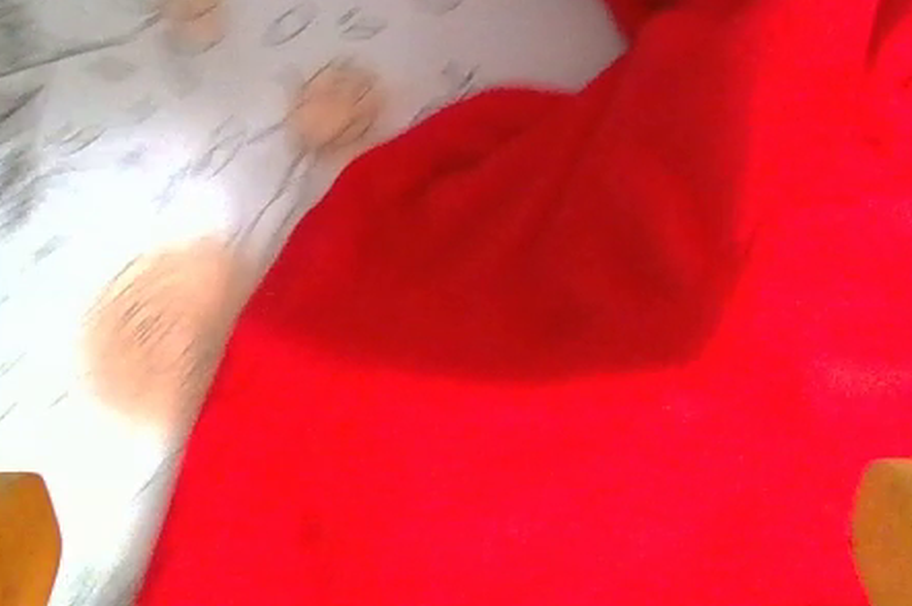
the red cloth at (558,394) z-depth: 15.9 cm
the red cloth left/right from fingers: right by 2.2 cm
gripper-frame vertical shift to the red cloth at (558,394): down by 3.0 cm
